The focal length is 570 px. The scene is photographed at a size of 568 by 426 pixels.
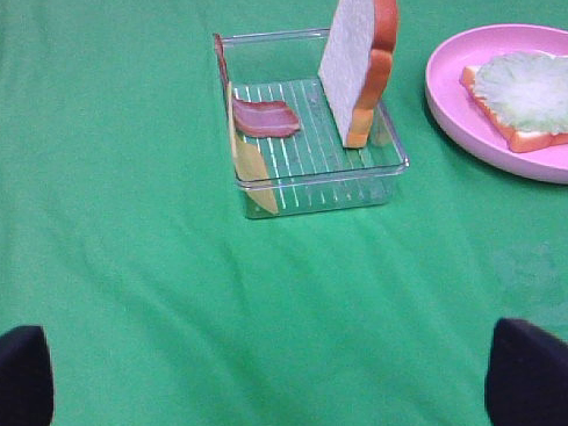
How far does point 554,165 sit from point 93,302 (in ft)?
1.217

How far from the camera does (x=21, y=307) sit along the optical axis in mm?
406

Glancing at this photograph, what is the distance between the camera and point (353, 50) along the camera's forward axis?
0.476 meters

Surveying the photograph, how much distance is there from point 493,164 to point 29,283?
383 mm

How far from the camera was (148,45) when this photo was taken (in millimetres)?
612

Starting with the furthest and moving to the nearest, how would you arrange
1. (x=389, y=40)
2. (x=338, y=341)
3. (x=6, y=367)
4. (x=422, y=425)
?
1. (x=389, y=40)
2. (x=338, y=341)
3. (x=422, y=425)
4. (x=6, y=367)

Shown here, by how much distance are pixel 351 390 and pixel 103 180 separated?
0.268 metres

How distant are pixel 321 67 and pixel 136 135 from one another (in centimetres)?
19.2

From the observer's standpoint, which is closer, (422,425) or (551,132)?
(422,425)

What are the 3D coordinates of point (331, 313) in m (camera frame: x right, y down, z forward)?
(0.034, 0.072, 0.410)

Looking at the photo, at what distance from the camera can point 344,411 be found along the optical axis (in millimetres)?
365

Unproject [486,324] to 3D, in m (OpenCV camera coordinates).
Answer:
(0.141, 0.078, 0.408)

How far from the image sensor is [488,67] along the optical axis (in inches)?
21.81

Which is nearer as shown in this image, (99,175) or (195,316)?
(195,316)

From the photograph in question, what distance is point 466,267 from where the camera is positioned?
0.439 m

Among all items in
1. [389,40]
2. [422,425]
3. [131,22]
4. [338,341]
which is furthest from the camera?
[131,22]

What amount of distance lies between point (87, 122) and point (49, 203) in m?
0.101

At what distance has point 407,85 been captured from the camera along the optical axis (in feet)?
1.901

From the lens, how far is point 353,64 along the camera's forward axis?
0.478 m

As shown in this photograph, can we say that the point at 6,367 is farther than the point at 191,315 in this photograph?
No

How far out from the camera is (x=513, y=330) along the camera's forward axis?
0.367 feet

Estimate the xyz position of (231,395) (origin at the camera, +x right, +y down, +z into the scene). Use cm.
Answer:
(-3.4, 11.7, 36.9)

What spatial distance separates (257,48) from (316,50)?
0.058m
